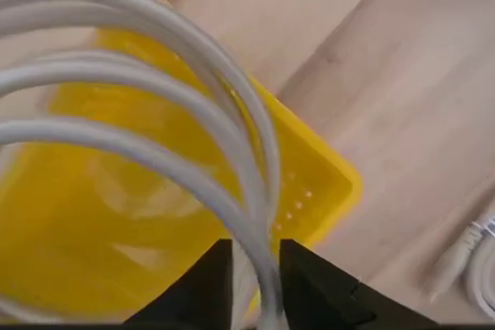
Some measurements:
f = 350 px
Q: what sideways move puts the gripper in line with the yellow basket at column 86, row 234? A rough figure will do.
A: left: 4 inches
Q: How far ahead, along the approach direction, is the yellow basket from the gripper fingers? A rough figure will do.
A: approximately 4 inches
